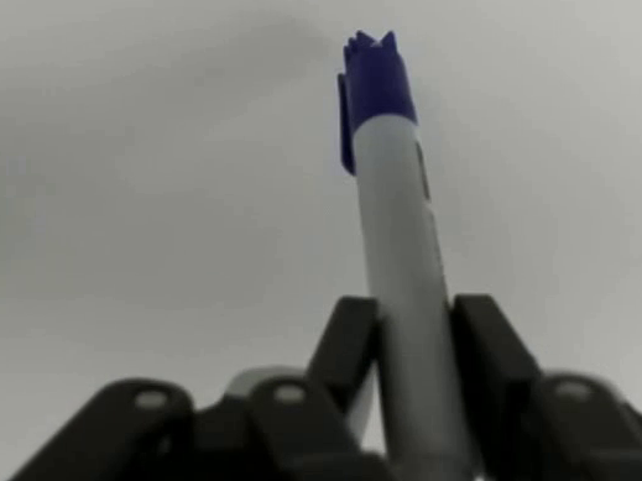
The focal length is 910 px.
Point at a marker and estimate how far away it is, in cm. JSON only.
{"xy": [427, 440], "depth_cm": 14.1}
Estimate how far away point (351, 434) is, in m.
0.118
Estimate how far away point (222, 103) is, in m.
0.254
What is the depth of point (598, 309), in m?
0.284
